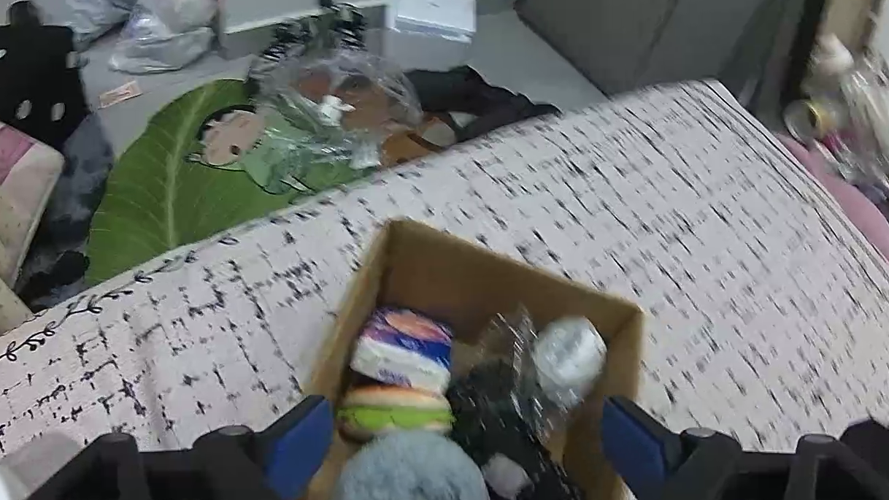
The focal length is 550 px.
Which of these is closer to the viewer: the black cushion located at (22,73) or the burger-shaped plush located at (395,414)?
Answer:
The burger-shaped plush.
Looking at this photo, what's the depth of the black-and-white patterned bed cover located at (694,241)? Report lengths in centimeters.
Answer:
47.0 centimeters.
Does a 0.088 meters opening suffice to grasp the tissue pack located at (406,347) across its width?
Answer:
Yes.
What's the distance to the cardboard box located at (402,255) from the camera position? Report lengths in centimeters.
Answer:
31.1 centimeters.
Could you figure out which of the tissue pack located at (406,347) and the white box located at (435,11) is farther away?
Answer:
The white box.
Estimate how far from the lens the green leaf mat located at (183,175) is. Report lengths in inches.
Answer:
36.7 inches.
